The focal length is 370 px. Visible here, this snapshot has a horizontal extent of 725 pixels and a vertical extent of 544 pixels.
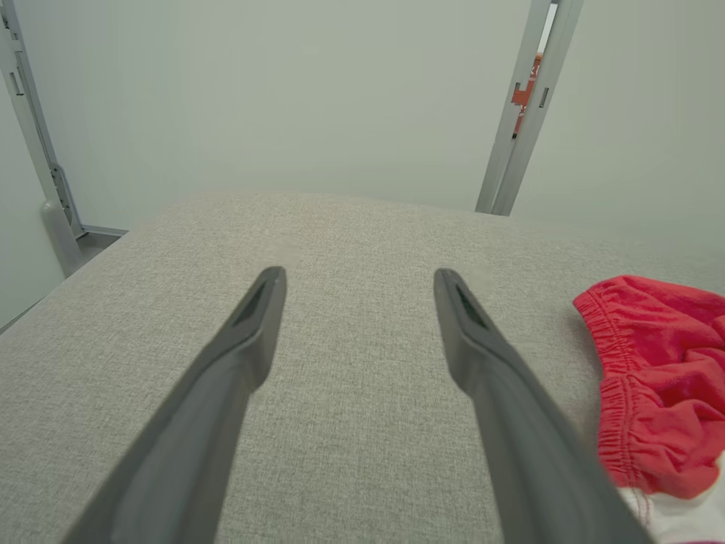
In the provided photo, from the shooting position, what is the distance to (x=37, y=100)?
0.732 meters

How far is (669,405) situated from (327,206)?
1.181 ft

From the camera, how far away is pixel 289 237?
0.375 m

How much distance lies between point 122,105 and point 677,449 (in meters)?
0.959

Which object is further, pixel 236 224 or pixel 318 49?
pixel 318 49

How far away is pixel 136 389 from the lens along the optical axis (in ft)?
0.713

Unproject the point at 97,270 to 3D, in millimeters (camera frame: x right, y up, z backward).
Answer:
(-242, 1, -324)

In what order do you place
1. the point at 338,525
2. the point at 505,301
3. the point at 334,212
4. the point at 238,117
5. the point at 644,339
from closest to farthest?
the point at 338,525 < the point at 644,339 < the point at 505,301 < the point at 334,212 < the point at 238,117

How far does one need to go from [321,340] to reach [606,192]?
74.6cm

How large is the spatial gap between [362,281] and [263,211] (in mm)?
180

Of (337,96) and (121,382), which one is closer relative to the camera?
(121,382)

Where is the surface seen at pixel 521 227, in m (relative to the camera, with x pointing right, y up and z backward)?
(0.194, 0.055, -0.456)

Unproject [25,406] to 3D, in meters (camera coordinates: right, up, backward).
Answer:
(-0.198, -0.079, -0.203)

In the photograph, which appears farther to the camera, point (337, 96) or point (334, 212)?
point (337, 96)

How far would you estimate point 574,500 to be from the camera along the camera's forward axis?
0.053m

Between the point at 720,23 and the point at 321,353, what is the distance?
2.759 ft

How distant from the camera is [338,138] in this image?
2.420 ft

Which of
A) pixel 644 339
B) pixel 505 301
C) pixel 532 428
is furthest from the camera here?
pixel 505 301

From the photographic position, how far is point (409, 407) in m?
0.226

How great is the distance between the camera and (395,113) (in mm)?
704

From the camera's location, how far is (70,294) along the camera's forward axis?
0.295 metres

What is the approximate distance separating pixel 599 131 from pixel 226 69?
71.8 cm

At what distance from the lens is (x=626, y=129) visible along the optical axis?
68.2 cm
